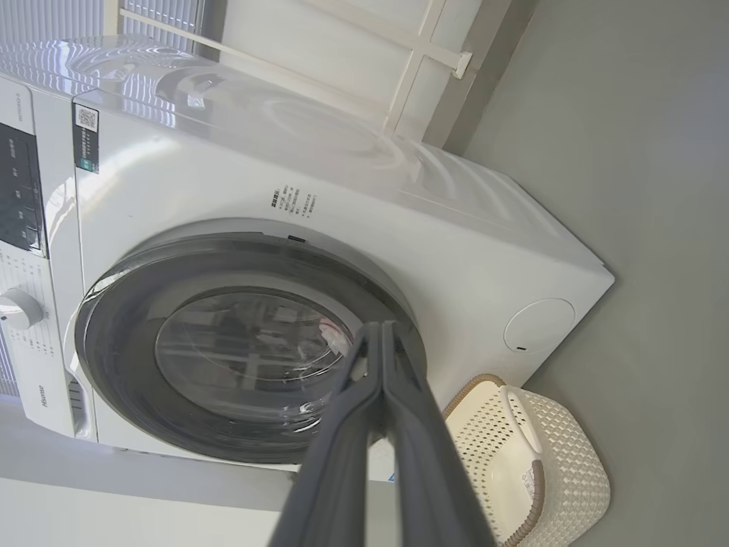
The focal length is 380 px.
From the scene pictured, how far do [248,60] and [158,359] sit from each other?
0.840 m

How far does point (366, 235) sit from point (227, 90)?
29.6 centimetres

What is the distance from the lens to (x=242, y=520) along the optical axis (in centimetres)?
151.5

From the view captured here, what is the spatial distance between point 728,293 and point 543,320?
0.199 meters

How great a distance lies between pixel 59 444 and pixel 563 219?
2005 millimetres

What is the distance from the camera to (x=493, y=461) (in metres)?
0.622

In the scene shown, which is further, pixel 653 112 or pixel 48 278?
pixel 653 112

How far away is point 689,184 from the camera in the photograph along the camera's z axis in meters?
0.434

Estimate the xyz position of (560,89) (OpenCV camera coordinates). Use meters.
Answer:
(0.399, -0.374, 0.735)

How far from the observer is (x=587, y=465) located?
0.425 meters

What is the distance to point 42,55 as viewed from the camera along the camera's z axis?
38.9 centimetres

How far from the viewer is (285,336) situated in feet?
1.936

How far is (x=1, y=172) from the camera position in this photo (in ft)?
1.225

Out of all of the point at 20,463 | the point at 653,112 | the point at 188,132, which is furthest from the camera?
the point at 20,463

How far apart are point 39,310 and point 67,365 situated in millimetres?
102

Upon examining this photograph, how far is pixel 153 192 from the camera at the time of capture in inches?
15.09

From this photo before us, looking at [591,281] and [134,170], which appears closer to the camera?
[134,170]

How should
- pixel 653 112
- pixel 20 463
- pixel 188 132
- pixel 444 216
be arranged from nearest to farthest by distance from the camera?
1. pixel 188 132
2. pixel 444 216
3. pixel 653 112
4. pixel 20 463

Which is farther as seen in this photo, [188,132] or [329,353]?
[329,353]

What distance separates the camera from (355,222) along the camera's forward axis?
41.2 centimetres

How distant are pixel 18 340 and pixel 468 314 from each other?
622mm

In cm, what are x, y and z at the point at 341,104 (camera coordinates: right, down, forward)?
(-6.4, -48.3, 105.6)

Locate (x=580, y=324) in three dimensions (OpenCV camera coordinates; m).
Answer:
(0.322, 0.077, 0.542)
